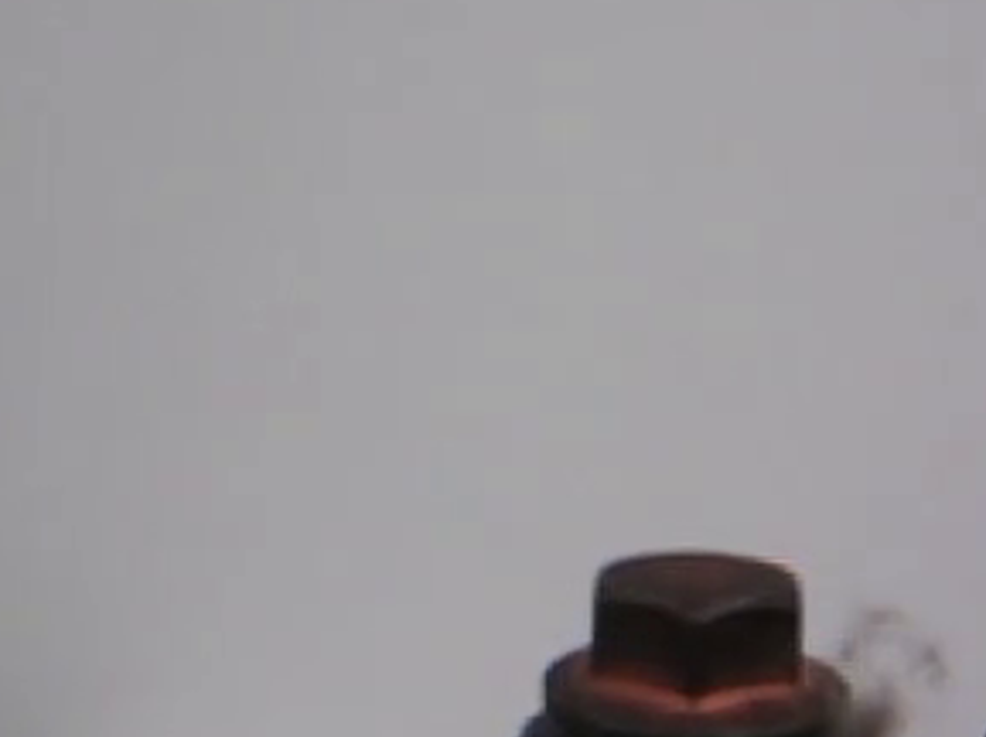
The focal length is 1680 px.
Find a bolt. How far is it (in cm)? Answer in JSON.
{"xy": [694, 646], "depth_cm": 10.5}
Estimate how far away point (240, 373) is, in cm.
77.8
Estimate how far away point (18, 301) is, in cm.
81.3
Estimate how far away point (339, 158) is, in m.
0.748
